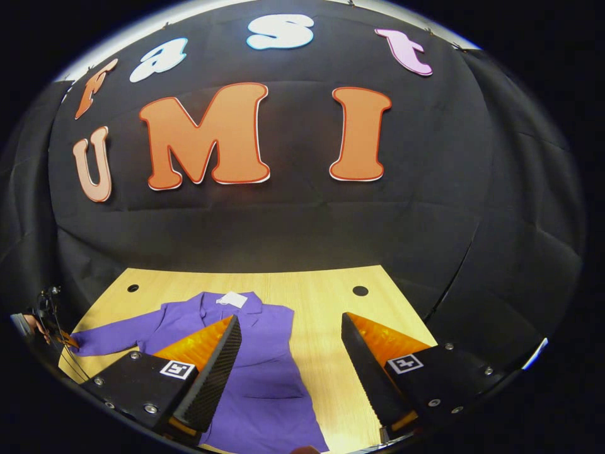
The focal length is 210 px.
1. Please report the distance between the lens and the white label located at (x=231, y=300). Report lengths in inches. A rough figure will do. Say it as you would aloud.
twenty-two inches
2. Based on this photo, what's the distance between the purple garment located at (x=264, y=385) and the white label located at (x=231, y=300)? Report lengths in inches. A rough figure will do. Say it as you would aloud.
thirteen inches
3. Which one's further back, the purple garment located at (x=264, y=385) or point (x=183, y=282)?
point (x=183, y=282)
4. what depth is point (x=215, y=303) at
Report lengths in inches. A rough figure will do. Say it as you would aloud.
twenty-two inches
